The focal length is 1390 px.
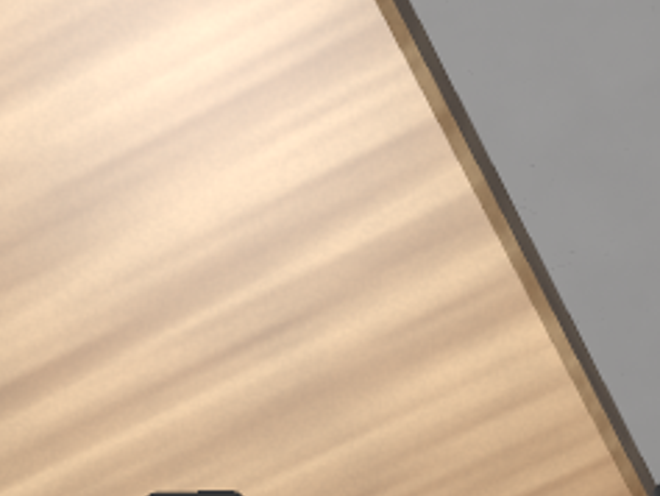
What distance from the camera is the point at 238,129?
19.4 cm

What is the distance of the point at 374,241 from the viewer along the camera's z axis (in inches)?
7.79

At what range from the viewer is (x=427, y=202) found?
196 mm

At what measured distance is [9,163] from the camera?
0.197m

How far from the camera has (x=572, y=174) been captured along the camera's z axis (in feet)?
3.158

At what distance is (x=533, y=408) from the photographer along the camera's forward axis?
205 millimetres

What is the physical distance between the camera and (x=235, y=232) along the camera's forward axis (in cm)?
19.9

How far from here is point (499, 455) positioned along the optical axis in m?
0.208
